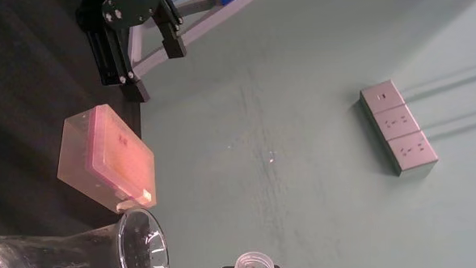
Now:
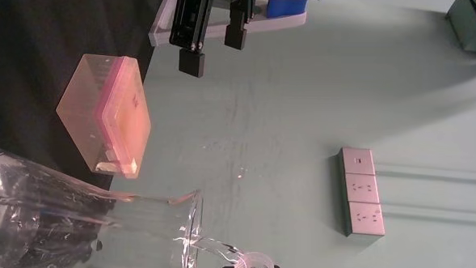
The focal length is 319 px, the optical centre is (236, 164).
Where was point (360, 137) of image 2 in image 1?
[377, 72]
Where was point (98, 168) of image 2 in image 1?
[119, 209]
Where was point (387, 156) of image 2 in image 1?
[413, 79]
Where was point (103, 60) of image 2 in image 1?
[80, 117]
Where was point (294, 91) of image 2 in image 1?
[293, 57]
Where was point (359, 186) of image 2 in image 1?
[392, 121]
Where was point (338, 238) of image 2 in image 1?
[390, 181]
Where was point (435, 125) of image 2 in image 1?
[454, 23]
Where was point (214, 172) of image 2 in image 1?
[246, 166]
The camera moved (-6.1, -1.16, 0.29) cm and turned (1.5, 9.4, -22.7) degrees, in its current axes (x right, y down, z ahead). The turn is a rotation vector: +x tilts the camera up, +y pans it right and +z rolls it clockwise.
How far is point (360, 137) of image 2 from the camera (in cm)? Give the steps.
Same point in image 1: (377, 72)
Lens distortion: small
Corrected for the turn = (377, 72) rotated by (-1.5, -9.4, 22.7) degrees = (340, 134)
Shift in x = 340 - 360 = -20 px
Pixels from centre = 340 - 236 = 104 px
Depth = (focal length × move right - pixels from centre × move ahead) / shift = (319 × (-6.1) - 104 × 0.29) / (-20) = (-1945.9 - 30.16) / (-20) = -1976.06 / (-20) = 98.8 cm
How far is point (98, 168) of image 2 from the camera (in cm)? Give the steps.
Same point in image 1: (119, 209)
Lens distortion: small
Corrected for the turn = (119, 209) rotated by (-1.5, -9.4, 22.7) degrees = (45, 158)
Shift in x = 45 - 98 = -53 px
Pixels from centre = 45 - 236 = -191 px
Depth = (focal length × move right - pixels from centre × move ahead) / shift = (319 × (-6.1) - (-191) × 0.29) / (-53) = (-1945.9 - (-55.39)) / (-53) = -1890.51 / (-53) = 35.7 cm
